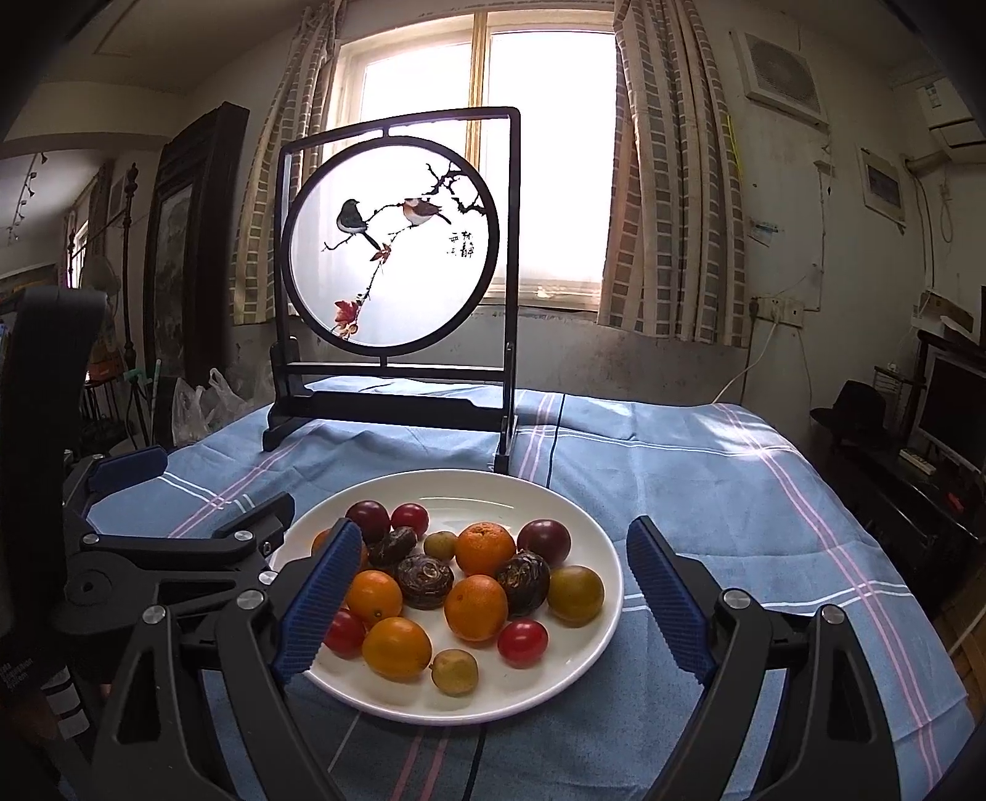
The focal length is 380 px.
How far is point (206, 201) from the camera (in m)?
1.004
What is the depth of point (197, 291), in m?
1.103
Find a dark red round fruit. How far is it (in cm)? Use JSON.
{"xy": [546, 538], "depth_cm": 27.0}
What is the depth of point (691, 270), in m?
0.831
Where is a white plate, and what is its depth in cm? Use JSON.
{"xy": [456, 499], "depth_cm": 35.4}
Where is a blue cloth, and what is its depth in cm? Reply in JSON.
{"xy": [731, 493], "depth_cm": 38.0}
